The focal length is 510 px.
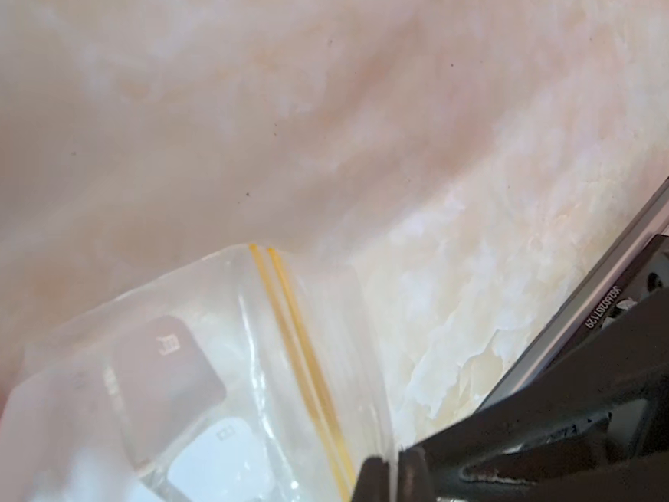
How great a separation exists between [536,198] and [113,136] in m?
0.23

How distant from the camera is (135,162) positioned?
170mm

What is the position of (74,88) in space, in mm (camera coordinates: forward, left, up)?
(156, 76, 46)

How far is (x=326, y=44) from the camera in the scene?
198 millimetres

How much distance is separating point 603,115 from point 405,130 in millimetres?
176

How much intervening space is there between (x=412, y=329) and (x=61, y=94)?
0.567 feet

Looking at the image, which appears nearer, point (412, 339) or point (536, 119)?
point (412, 339)

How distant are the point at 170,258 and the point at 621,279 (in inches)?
12.28

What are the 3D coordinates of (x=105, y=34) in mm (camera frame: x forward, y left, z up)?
(157, 69, 62)

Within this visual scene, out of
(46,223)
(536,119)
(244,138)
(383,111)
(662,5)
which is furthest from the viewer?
(662,5)

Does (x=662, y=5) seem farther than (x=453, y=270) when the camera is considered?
Yes

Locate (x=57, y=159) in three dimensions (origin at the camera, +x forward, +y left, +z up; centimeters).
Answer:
(15.8, 8.1, 2.6)

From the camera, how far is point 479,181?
26.2 centimetres

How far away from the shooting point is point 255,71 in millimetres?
185

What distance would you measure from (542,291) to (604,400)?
0.21 m

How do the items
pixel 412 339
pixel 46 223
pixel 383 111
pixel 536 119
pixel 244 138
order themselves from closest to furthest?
pixel 46 223 → pixel 244 138 → pixel 383 111 → pixel 412 339 → pixel 536 119

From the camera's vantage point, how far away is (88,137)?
0.529 feet

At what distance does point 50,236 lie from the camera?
16.2cm

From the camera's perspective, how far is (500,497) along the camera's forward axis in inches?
4.80

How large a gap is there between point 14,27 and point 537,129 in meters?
0.25

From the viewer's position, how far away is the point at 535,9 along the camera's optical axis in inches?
10.44

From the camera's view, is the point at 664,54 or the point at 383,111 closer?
the point at 383,111

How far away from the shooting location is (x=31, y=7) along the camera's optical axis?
0.15 m
